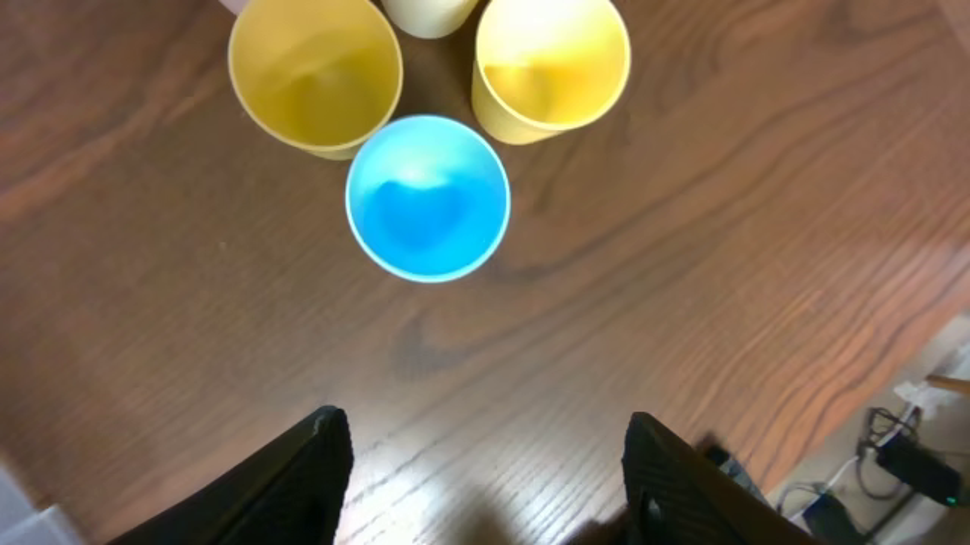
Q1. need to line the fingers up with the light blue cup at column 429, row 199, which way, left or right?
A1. left

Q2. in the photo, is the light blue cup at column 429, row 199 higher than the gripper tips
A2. Yes

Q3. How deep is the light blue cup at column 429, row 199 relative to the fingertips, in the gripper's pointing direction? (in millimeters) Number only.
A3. 225

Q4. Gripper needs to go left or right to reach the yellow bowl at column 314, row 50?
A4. left

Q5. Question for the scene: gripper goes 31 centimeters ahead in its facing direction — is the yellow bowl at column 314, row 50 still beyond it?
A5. No

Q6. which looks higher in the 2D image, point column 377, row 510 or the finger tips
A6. The finger tips

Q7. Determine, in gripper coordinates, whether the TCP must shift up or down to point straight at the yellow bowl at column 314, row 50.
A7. up

